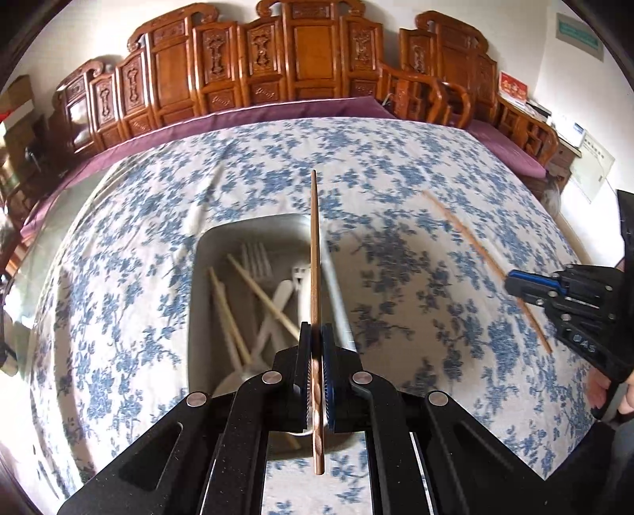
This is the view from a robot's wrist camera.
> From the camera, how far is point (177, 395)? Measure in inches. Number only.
7.1
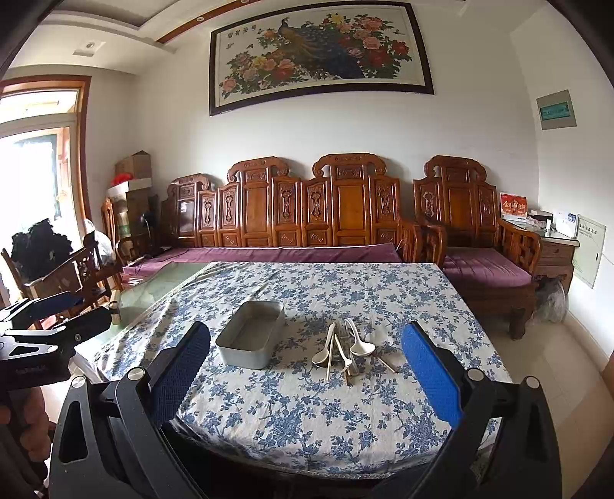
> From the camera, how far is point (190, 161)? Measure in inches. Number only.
72.4
